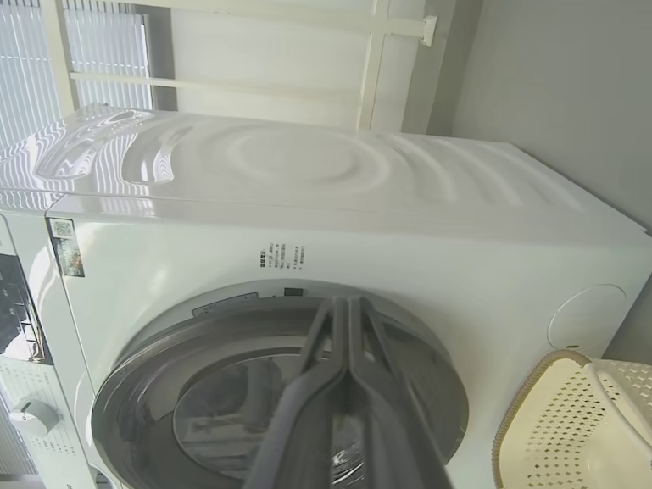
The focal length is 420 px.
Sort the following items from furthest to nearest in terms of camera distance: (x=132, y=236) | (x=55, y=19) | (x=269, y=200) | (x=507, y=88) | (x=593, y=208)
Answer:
(x=55, y=19) → (x=507, y=88) → (x=593, y=208) → (x=269, y=200) → (x=132, y=236)

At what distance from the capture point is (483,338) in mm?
530

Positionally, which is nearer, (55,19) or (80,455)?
(80,455)

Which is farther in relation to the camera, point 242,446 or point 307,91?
point 307,91

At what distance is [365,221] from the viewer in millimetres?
466

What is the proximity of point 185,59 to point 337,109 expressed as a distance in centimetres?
47.4

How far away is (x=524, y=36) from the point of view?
0.880m

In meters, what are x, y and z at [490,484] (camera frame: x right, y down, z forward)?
(0.291, 0.428, 0.702)

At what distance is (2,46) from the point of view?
1.298 metres

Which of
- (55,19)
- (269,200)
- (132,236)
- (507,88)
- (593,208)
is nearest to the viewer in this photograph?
(132,236)

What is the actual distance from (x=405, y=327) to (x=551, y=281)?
197 millimetres

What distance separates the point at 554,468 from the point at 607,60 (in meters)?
0.637

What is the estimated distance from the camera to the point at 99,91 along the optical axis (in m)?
1.301

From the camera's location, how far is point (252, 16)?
119.0cm

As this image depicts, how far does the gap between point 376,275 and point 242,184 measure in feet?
0.654

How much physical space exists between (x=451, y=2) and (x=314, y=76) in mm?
433

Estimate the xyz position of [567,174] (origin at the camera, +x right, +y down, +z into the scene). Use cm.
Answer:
(41.1, -12.1, 71.0)

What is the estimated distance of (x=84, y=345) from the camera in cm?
47.6

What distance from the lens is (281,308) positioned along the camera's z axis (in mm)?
429

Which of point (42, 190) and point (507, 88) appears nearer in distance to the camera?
point (42, 190)

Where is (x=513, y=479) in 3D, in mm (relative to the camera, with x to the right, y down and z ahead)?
(285, 360, 603)

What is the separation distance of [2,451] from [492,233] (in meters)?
2.611

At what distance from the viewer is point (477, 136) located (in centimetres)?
104.7
